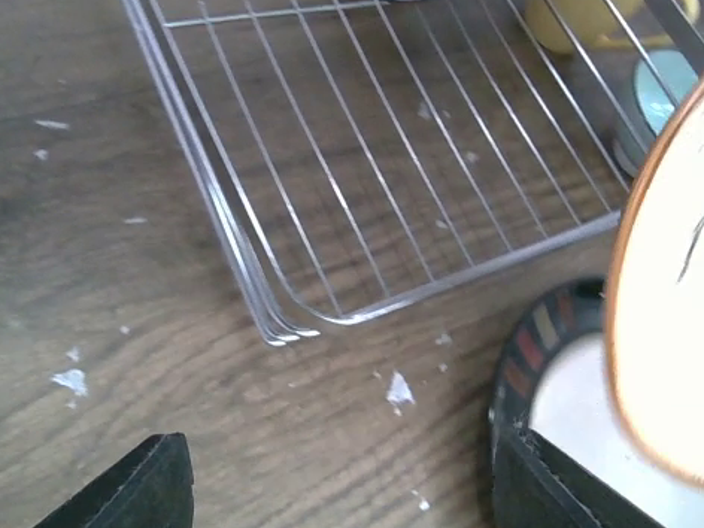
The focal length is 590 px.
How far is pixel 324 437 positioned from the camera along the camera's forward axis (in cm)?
29.3

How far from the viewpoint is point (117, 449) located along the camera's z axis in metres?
0.26

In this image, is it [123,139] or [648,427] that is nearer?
[648,427]

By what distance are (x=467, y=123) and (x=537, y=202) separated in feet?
0.24

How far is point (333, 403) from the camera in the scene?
0.30 meters

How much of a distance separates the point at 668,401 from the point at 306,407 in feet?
0.54

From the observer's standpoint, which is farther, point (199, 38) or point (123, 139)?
point (199, 38)

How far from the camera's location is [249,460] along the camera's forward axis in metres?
0.28

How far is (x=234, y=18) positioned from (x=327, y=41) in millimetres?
64

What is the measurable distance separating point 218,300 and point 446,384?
0.438 ft

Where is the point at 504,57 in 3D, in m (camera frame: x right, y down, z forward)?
(0.119, -0.161, 0.454)

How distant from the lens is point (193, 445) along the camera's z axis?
27.1 centimetres

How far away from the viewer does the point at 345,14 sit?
41.3 centimetres

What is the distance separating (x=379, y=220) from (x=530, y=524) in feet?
0.93

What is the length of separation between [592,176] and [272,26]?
10.03 inches

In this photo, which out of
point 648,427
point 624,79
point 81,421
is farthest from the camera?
point 624,79

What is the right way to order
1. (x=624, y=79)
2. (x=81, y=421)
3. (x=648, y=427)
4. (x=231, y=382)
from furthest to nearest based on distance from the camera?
(x=624, y=79), (x=231, y=382), (x=81, y=421), (x=648, y=427)

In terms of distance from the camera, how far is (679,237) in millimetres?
181

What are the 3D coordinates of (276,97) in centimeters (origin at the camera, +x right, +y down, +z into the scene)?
(-4.7, -10.5, 36.5)

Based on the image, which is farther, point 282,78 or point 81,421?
point 282,78

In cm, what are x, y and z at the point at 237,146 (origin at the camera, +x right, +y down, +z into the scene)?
(-6.7, -6.9, 34.2)

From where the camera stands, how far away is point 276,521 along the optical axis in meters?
0.27

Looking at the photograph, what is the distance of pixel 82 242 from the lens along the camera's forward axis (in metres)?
0.29
